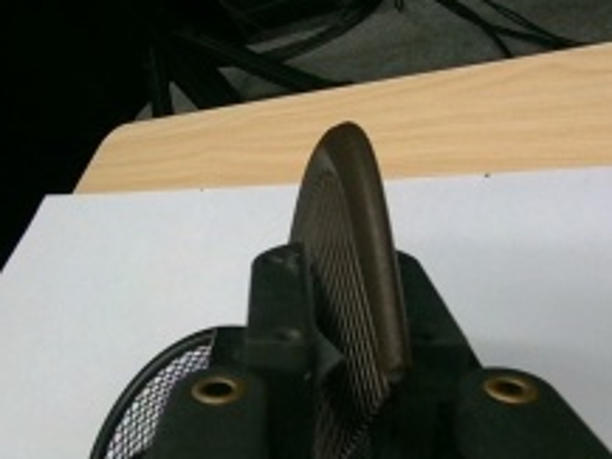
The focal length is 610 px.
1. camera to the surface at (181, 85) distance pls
The surface at (181, 85) sits about 153.5 cm away.
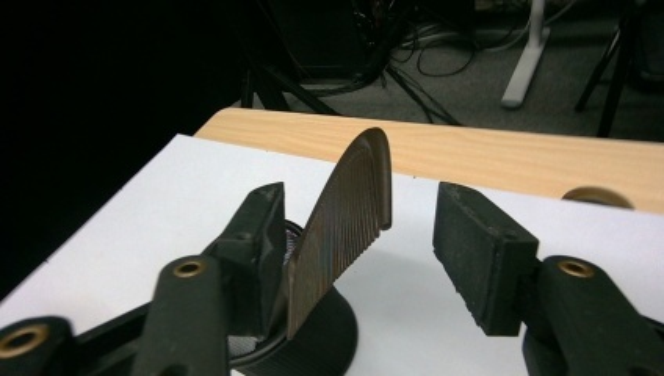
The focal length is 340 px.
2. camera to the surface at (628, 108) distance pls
The surface at (628, 108) sits about 108.3 cm away.
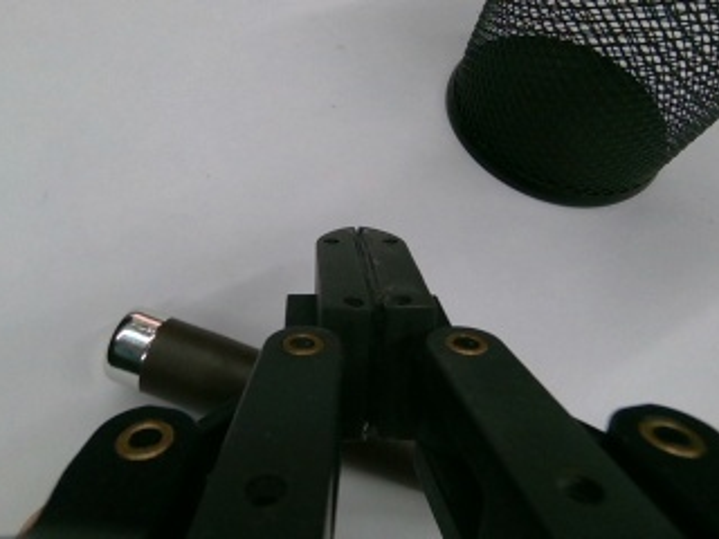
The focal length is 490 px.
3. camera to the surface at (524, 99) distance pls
The surface at (524, 99) sits about 15.0 cm away.
